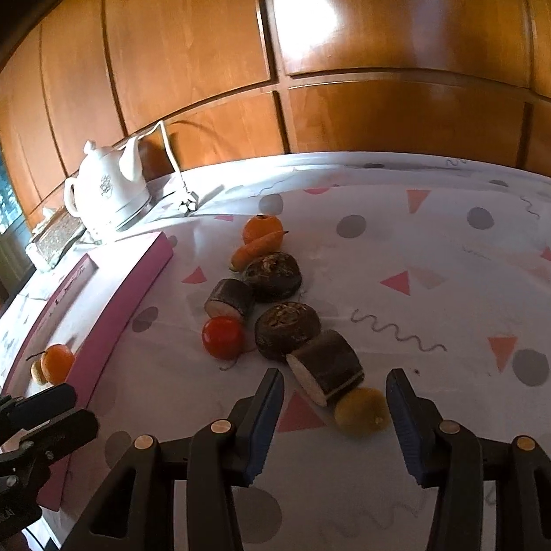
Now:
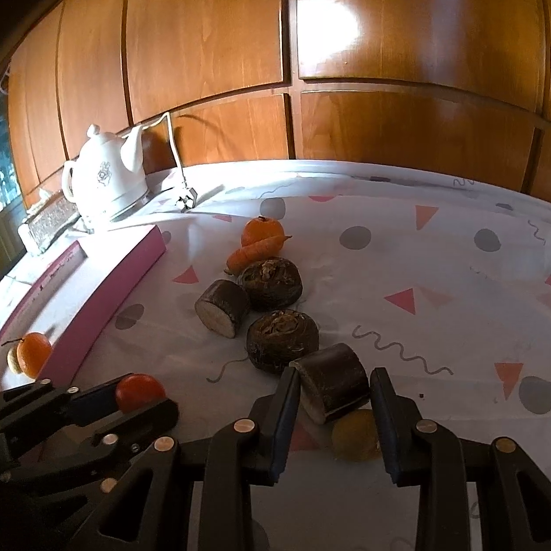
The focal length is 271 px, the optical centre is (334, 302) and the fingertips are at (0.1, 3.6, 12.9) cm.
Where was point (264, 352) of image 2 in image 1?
[270, 343]
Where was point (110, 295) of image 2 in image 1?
[125, 302]
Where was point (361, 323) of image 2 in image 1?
[358, 307]
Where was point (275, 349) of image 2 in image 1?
[280, 339]
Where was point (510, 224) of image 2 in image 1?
[503, 200]
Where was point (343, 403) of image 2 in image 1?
[339, 385]
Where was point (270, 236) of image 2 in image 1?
[270, 232]
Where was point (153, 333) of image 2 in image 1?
[168, 332]
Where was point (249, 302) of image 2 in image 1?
[254, 295]
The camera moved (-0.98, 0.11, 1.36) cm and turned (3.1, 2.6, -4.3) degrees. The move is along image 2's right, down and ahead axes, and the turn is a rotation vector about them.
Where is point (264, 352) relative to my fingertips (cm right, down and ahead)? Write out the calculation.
In image 1: (270, 343)
Lens distortion: too large to triangulate
Depth by eye ≈ 14.0 cm
Right of the camera ≈ -3.8 cm
Down from the camera ≈ 2.7 cm
From the fingertips = (right, down, depth) - fingertips = (-3.8, 2.7, 14.0) - (0.1, 3.6, 12.9) = (-3.9, -0.9, 1.1) cm
Is that point where the fingertips would close? maybe
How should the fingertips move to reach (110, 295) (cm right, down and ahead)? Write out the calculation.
In image 1: (125, 302)
Lens distortion: too large to triangulate
Depth by eye ≈ 16.9 cm
Right of the camera ≈ -18.7 cm
Down from the camera ≈ -0.6 cm
From the fingertips = (right, down, depth) - fingertips = (-18.7, -0.6, 16.9) - (0.1, 3.6, 12.9) = (-18.8, -4.2, 4.0) cm
Is that point where the fingertips would close? no
